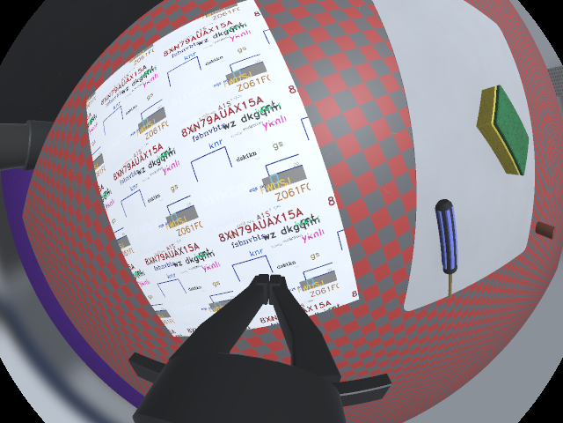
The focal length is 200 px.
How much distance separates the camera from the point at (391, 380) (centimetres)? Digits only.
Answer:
19.8
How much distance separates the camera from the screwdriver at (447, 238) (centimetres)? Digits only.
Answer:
13.1
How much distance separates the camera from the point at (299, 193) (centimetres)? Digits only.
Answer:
14.1
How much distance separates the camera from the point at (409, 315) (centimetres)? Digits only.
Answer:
16.6
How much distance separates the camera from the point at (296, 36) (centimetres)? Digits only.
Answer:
11.4
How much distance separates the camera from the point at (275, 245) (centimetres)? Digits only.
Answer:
14.9
